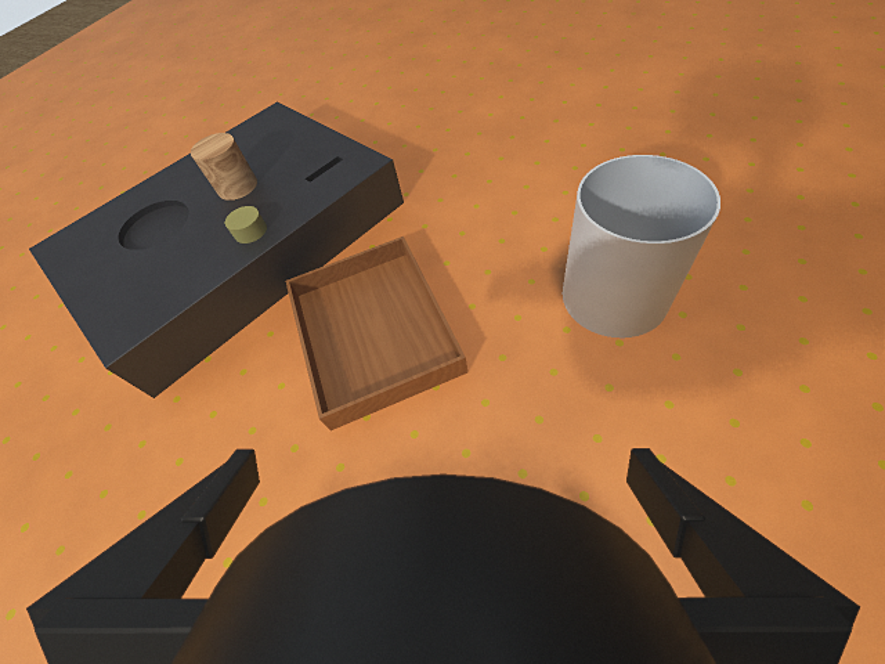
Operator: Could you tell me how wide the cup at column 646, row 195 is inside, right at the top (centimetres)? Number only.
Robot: 6.0
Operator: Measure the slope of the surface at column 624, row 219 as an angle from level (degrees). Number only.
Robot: 90
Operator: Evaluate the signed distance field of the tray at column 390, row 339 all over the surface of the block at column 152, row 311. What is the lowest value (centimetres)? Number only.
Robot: 0.8
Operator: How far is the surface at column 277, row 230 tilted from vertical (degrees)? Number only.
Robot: 90
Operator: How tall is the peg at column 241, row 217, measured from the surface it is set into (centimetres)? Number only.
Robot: 1.2
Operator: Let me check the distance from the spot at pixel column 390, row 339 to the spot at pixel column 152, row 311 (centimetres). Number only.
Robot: 14.1
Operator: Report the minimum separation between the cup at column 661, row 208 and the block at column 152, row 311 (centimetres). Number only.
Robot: 14.4
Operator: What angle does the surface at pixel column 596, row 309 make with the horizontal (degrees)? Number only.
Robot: 90
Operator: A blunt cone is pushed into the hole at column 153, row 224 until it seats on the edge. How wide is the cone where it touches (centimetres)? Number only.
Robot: 5.0
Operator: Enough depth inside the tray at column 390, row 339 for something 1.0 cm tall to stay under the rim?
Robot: yep
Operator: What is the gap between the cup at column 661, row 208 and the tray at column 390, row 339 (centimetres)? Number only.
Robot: 7.2
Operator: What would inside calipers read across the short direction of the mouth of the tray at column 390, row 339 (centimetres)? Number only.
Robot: 8.0
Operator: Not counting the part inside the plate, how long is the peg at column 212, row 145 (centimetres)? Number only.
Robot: 3.3
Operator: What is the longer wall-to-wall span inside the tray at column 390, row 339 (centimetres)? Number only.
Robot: 10.3
